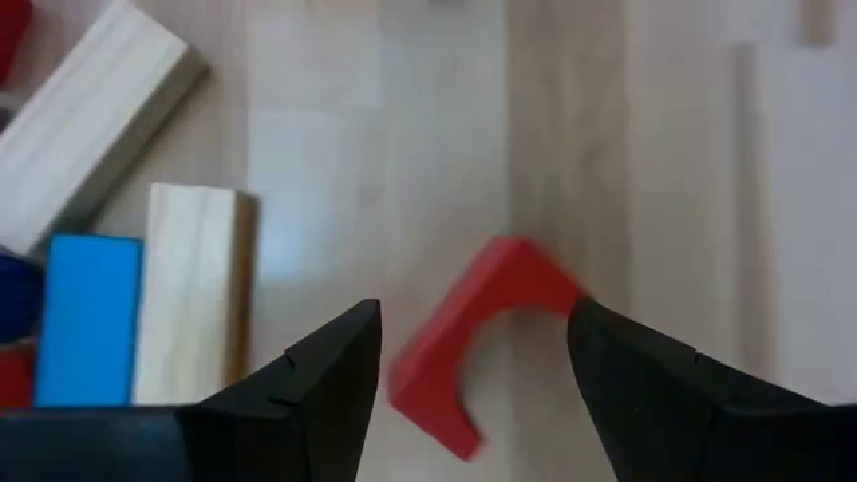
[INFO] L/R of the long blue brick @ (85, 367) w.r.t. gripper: Left.
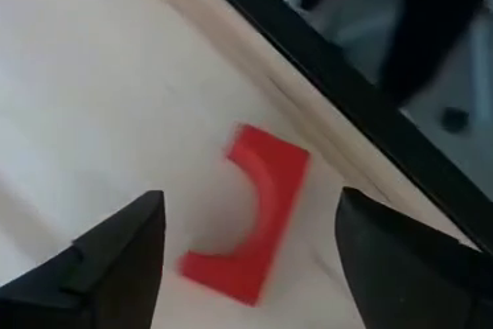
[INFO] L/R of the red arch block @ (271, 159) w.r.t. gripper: Right.
